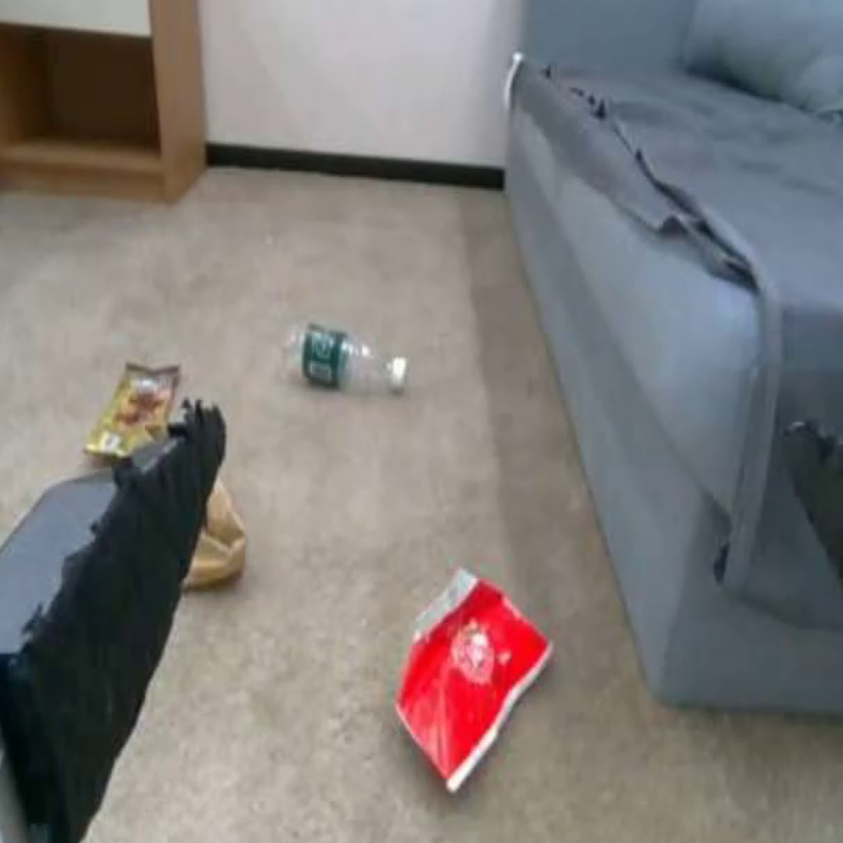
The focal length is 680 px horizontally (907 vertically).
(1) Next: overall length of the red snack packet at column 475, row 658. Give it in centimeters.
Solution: Approximately 14.0 cm.
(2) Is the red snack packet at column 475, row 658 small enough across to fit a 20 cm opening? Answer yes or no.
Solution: yes
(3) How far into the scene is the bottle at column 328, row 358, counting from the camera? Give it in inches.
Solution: Roughly 37.8 in from the viewpoint.
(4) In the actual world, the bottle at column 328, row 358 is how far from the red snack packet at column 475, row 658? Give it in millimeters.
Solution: Around 486 mm.
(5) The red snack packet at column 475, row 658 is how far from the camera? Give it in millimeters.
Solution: Roughly 576 mm.
